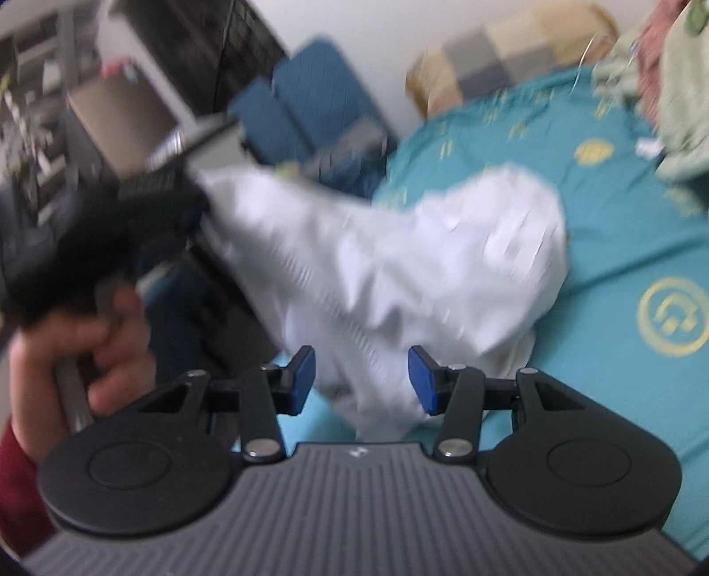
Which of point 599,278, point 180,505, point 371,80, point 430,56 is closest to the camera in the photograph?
point 180,505

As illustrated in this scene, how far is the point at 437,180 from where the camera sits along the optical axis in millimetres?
601

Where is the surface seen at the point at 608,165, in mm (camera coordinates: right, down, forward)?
(345, -154, 344)

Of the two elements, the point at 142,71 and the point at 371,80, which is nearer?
the point at 371,80

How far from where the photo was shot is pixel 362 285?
0.181 m

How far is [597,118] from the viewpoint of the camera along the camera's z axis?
44.7 centimetres

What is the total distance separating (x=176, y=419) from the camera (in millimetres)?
59

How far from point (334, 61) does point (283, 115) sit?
35.0 cm

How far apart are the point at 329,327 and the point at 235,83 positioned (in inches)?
75.49

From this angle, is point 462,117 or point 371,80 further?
point 371,80

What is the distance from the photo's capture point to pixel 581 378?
195 mm

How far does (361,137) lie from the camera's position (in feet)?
4.029

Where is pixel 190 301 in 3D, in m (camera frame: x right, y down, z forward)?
(-0.972, 0.146, 1.705)

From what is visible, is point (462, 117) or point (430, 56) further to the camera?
point (430, 56)

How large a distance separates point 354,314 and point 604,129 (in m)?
0.553

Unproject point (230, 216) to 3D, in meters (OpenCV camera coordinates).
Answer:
(-0.074, -0.034, 0.175)

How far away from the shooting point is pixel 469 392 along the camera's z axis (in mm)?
79

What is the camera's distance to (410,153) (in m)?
0.792

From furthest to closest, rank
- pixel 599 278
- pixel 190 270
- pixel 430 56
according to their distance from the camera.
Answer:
pixel 190 270 > pixel 430 56 > pixel 599 278

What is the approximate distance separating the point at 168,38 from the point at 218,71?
21.01 inches

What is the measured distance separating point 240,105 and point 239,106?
12 mm

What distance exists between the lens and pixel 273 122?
4.657 feet

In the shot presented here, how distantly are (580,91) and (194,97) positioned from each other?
2.101 meters
